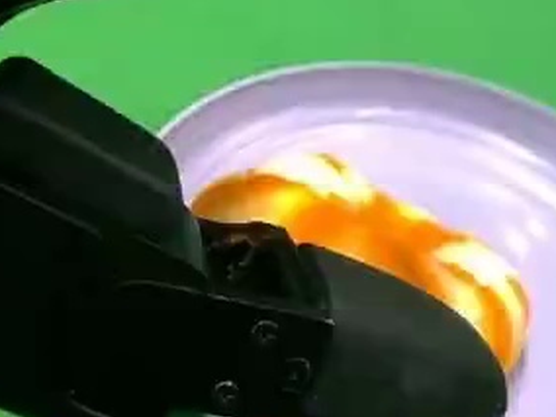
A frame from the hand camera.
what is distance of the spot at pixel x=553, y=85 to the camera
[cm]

38.0 cm

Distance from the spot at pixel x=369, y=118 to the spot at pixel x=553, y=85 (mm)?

118 mm

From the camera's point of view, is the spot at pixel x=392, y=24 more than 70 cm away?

No

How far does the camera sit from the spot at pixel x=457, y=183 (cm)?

30.3 cm

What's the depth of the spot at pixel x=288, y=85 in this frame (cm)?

31.5 cm

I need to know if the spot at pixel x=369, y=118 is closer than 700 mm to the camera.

Yes

